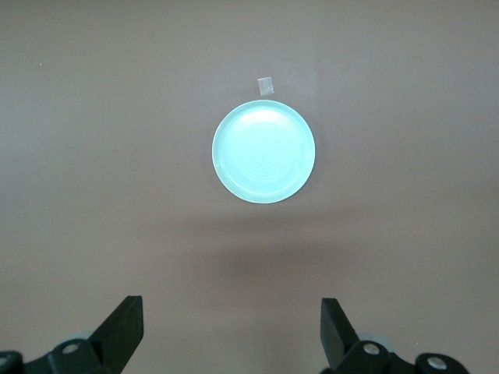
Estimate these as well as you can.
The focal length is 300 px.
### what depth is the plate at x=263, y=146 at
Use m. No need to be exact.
0.55 m

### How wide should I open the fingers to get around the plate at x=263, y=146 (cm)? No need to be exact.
19 cm

